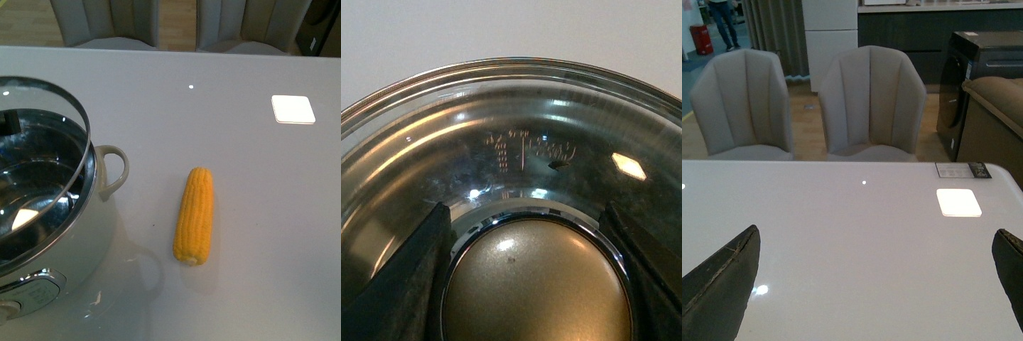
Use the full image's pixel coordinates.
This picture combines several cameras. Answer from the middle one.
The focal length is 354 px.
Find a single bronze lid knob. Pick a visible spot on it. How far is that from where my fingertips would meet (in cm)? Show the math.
Where the fingertips would meet: pixel (521, 213), depth: about 10.2 cm
Single bronze lid knob: pixel (536, 293), depth: about 7.9 cm
Forward = object depth - fingertip depth = 7.9 - 10.2 = -2.3 cm
Right of the fingertips: about 0.1 cm
Down from the fingertips: about 1.4 cm
Distance = sqrt(forward^2 + right^2 + down^2) = sqrt((-2.3)^2 + 0.1^2 + 1.4^2) = 2.7 cm
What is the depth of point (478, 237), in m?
0.084
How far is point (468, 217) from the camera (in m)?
0.089
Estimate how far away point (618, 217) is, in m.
0.085
